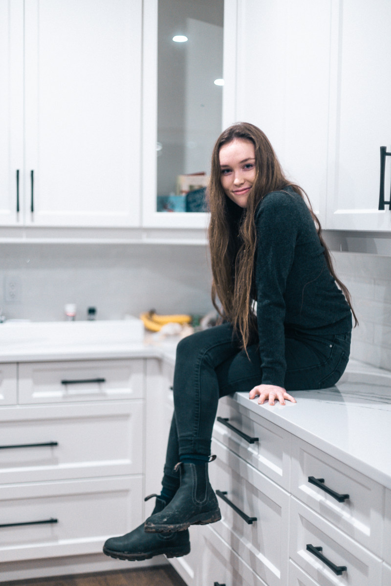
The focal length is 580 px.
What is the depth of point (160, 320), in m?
2.480
